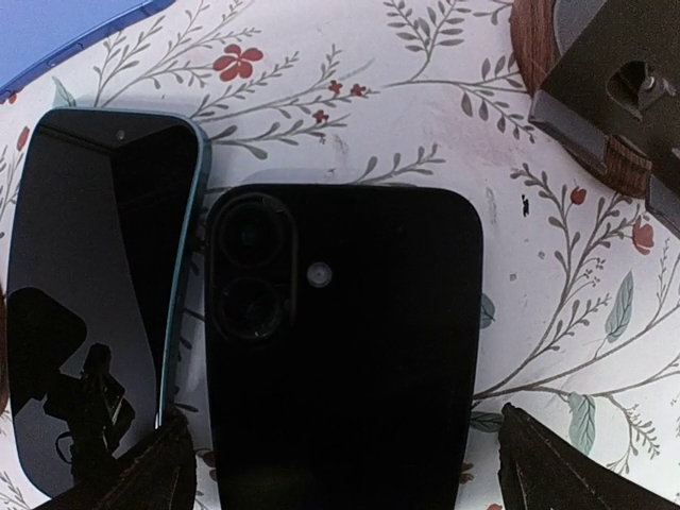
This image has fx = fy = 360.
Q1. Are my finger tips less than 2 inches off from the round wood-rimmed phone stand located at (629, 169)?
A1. No

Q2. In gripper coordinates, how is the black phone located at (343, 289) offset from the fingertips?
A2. The fingertips need to go 0.0 inches left, 1.7 inches up and 0.5 inches forward.

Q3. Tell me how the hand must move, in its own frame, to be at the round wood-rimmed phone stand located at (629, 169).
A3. In the end effector's own frame, reaching the round wood-rimmed phone stand located at (629, 169) takes a move of 3.4 inches right, 2.9 inches up and 1.0 inches forward.

